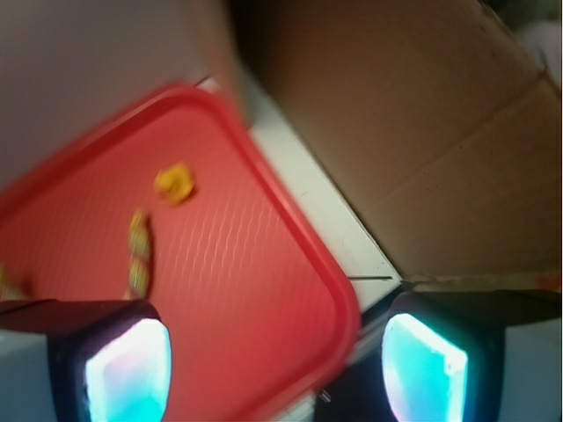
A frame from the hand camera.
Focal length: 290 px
Q1. Is the tray at (264, 264) or point (367, 132) the nearer one?
A1. point (367, 132)

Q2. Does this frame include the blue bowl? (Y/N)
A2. N

Q3. I'm trying to figure out if point (265, 111) or point (231, 360) is closer to the camera. Which?
A3. point (231, 360)

Q4. Point (197, 172) is how far from point (33, 185)? I need it in centimeters. No need to be exact. Digits only.
A4. 17

